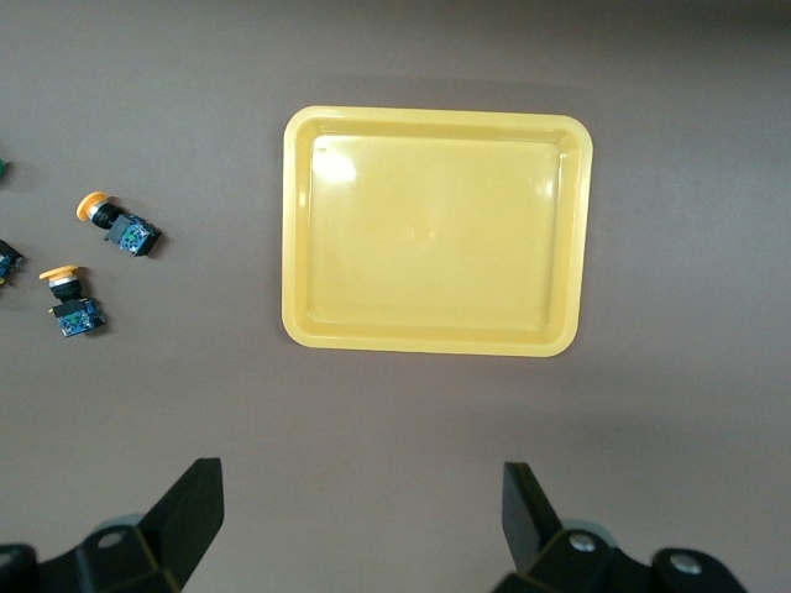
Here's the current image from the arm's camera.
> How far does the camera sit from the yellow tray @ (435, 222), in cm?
I'd estimate 55.5 cm.
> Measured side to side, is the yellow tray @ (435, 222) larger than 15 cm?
yes
